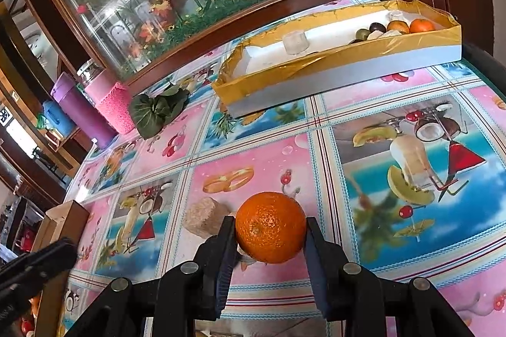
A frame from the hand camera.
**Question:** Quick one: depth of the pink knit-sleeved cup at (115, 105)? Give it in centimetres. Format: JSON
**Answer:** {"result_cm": 41.1}

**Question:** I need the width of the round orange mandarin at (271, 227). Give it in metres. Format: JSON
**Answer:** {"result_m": 0.034}

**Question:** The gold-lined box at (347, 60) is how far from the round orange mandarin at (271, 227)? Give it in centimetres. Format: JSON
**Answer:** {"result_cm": 18.1}

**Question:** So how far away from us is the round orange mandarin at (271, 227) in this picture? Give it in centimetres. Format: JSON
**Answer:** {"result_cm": 10.2}

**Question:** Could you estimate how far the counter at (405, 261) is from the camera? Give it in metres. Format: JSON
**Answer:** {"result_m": 0.108}

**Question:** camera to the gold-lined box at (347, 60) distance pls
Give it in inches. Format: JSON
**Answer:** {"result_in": 8.1}

